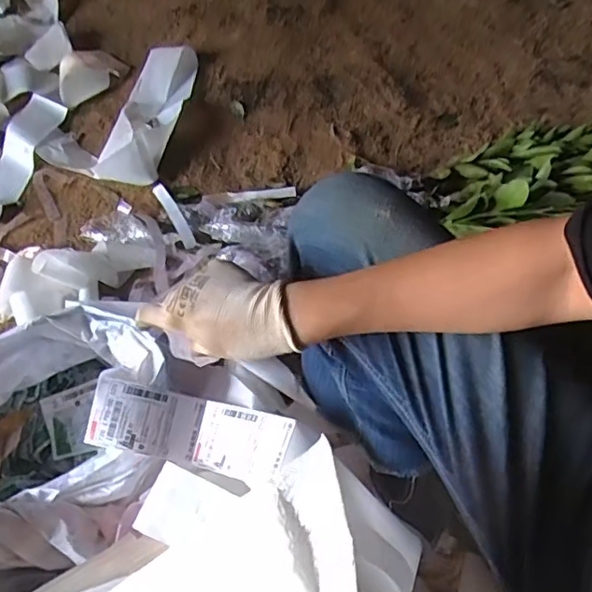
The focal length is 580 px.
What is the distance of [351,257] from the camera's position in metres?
0.495

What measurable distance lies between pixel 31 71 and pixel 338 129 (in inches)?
23.06

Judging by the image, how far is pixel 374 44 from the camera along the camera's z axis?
114.2 centimetres

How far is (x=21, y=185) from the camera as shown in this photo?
100.3cm

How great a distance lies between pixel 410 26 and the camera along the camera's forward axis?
1.132 metres

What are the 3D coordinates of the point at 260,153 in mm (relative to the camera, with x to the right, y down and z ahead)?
(-62, -251, 1017)

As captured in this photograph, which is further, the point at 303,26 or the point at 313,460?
the point at 303,26

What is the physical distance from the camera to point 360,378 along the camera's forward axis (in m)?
0.561

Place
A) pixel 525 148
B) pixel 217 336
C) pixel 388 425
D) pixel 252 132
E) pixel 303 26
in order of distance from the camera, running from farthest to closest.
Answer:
pixel 303 26 > pixel 252 132 > pixel 525 148 > pixel 388 425 > pixel 217 336

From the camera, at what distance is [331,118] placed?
3.447 feet

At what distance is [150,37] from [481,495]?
1109 mm

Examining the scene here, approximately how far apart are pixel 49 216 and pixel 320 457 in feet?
2.670

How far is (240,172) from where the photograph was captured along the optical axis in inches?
39.84

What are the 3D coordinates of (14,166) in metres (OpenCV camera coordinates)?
(-0.496, -0.228, 1.016)

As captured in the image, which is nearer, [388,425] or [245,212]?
[388,425]

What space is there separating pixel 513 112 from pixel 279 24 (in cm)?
48.8

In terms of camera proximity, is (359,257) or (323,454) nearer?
(323,454)

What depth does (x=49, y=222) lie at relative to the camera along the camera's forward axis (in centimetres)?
99.0

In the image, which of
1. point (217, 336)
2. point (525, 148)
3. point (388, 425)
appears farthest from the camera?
point (525, 148)

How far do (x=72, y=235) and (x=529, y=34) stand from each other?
91.8 centimetres

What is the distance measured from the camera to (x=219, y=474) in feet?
2.075

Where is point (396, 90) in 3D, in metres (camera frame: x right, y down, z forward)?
(0.183, -0.376, 1.052)

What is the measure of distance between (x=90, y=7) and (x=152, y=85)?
317mm
